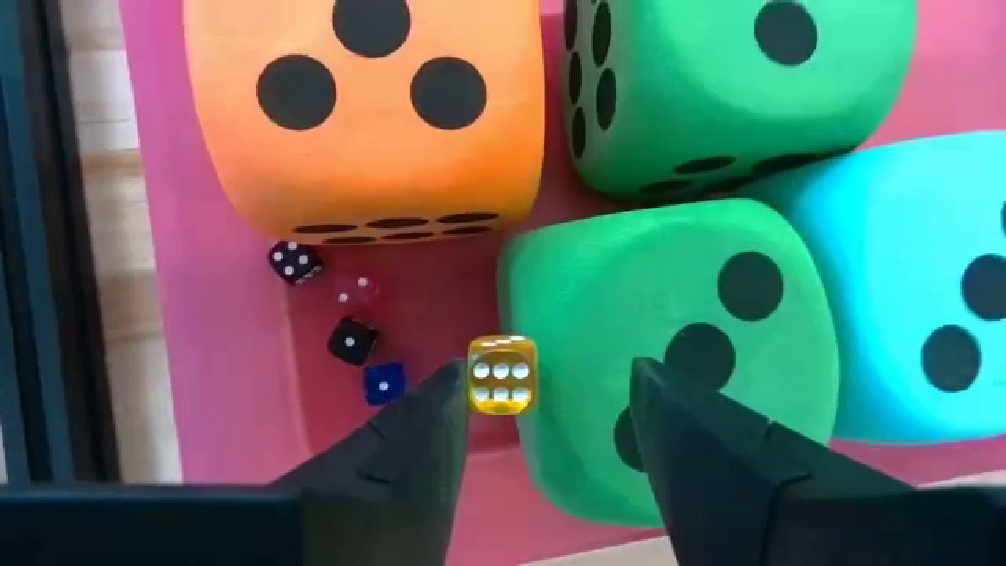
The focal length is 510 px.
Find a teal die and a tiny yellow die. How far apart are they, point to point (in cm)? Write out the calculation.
Teal die: pixel (921, 299), depth ≈ 12.6 cm
Tiny yellow die: pixel (502, 378), depth ≈ 11.2 cm
Gap in the image plane ≈ 10.6 cm
Depth gap = 12.6 − 11.2 = 1.4 cm
Total distance = √(gap in the image plane² + depth gap²) = √(10.6² + 1.4²) = 10.7 cm
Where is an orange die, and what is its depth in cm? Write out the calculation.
Position in the image: (370, 109)
Edges: (200, 123), (544, 123)
Size in pixels = 544 − 200 = 344 px
Physical size ≈ 7.6 cm
Depth = focal length × physical size ÷ size in pixels = 510 × 7.6 ÷ 344 = 11.3 cm
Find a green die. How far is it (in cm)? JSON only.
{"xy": [676, 340], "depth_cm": 11.9}
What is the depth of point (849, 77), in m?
0.126
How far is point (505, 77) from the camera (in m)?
0.114
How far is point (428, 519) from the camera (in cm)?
7.2
